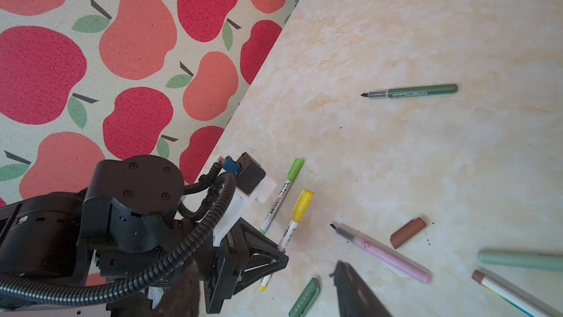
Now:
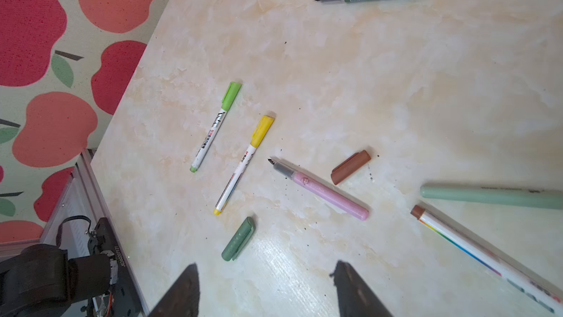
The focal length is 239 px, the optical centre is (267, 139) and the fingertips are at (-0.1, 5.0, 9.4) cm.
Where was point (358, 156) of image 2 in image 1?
[414, 222]
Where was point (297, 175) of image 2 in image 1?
[358, 239]
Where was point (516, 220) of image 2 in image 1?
out of view
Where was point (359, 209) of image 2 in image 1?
[421, 273]
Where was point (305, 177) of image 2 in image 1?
[365, 241]
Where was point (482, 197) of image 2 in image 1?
[541, 264]
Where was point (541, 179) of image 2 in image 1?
out of view
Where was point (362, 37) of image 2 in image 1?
[407, 123]
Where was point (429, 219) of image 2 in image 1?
[492, 284]
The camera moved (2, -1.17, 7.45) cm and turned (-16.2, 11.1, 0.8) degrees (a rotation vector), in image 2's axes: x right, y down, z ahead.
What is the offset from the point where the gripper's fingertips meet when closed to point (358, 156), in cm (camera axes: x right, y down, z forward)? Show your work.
Match in image 1: (414, 222)
Lens distortion: small, but non-square pixels can throw off triangulation
Depth by eye ~ 23.2 cm
Right of the camera ~ 8.9 cm
Down from the camera ~ 1.5 cm
Offset = (right, down, depth) - fingertips = (8.9, 1.5, 23.2) - (-0.1, 5.0, 9.4) = (9.0, -3.5, 13.8) cm
Between the fingers? no
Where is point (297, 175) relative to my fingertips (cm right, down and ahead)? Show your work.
Match in image 1: (358, 239)
Lens distortion: small, but non-square pixels can throw off triangulation
Depth by eye ~ 26.1 cm
Right of the camera ~ 3.3 cm
Down from the camera ~ 3.7 cm
Offset = (right, down, depth) - fingertips = (3.3, 3.7, 26.1) - (-0.1, 5.0, 9.4) = (3.4, -1.3, 16.7) cm
Between the fingers? no
